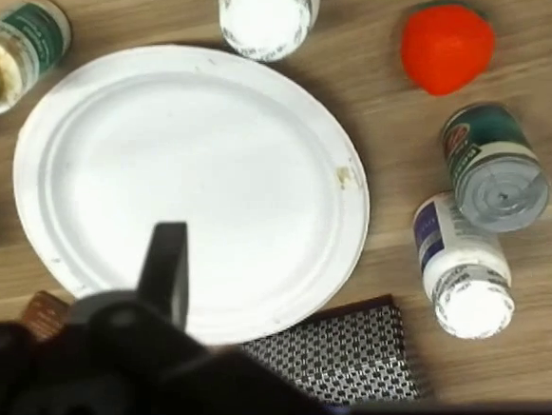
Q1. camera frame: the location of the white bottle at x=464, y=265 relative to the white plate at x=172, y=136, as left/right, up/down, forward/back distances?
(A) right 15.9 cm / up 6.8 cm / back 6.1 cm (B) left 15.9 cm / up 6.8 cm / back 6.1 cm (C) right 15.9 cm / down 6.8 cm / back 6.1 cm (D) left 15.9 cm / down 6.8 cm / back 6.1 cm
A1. C

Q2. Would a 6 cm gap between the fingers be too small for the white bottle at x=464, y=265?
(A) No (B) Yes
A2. A

